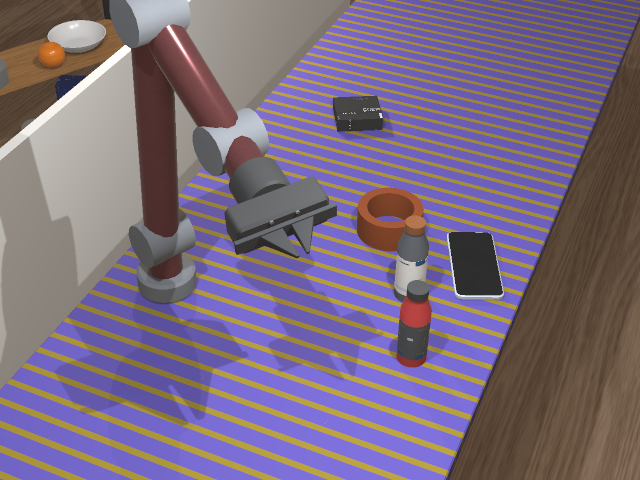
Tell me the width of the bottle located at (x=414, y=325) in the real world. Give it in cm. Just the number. 4
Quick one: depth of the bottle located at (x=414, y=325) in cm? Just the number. 137
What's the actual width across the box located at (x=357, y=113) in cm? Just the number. 9
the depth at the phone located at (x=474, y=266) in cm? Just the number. 158
